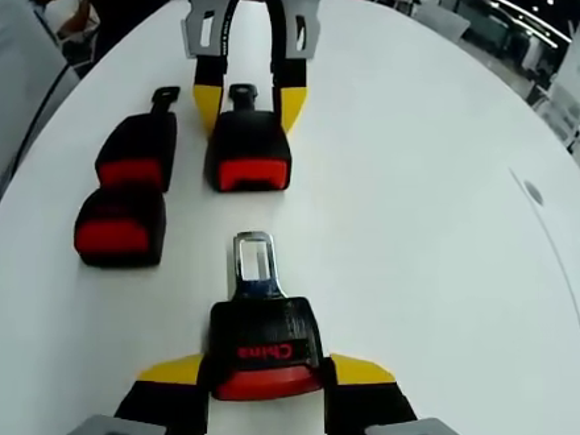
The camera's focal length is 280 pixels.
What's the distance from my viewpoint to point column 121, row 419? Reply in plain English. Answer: From the viewpoint of this photo, point column 121, row 419 is 1.9 in away.
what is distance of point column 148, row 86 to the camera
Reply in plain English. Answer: From where the picture was taken, point column 148, row 86 is about 10.4 in away.
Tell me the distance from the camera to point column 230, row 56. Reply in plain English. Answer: The depth at point column 230, row 56 is 13.2 in.
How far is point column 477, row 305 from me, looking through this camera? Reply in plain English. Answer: The camera is separated from point column 477, row 305 by 6.7 in.
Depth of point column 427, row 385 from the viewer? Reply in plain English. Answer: In camera coordinates, point column 427, row 385 has a depth of 5.2 in.
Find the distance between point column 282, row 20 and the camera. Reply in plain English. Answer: Along the camera's viewing axis, point column 282, row 20 is 6.8 in out.
